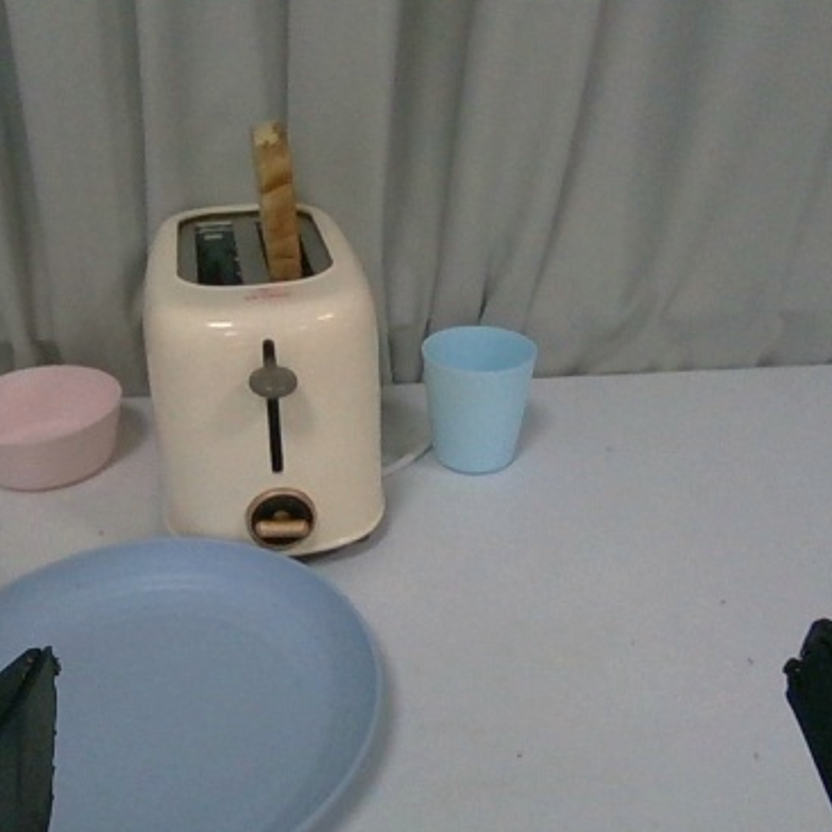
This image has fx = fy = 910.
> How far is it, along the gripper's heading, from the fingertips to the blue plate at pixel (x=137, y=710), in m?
Approximately 0.238 m.
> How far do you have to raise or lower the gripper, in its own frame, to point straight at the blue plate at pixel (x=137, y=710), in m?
0.257 m down.
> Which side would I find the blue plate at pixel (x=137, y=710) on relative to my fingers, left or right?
Left.
